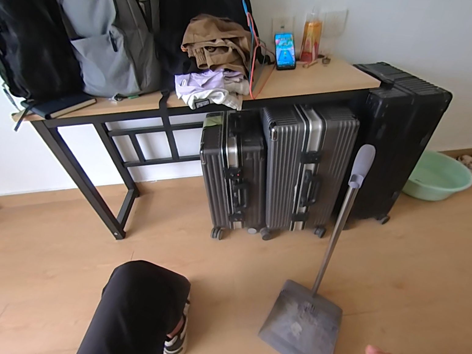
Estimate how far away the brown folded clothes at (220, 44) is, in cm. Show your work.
Edge pixels: (180, 45), (251, 45)
Real size across the view ≈ 22.3 cm
Size in pixels = 251 - 180 = 71 px
Focal length ≈ 220 px
Depth = focal length · real size / size in pixels = 220 · 22.3 / 71 = 69.1 cm
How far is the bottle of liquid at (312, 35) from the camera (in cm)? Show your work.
Edge pixels: (316, 7), (307, 63)
Real size across the view ≈ 22.3 cm
Size in pixels = √((316 - 307)² + (63 - 7)²) = 57 px
Depth = focal length · real size / size in pixels = 220 · 22.3 / 57 = 86.1 cm
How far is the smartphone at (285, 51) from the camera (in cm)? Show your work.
Edge pixels: (283, 32), (286, 69)
Real size across the view ≈ 14.9 cm
Size in pixels = √((286 - 283)² + (69 - 32)²) = 37 px
Depth = focal length · real size / size in pixels = 220 · 14.9 / 37 = 88.6 cm
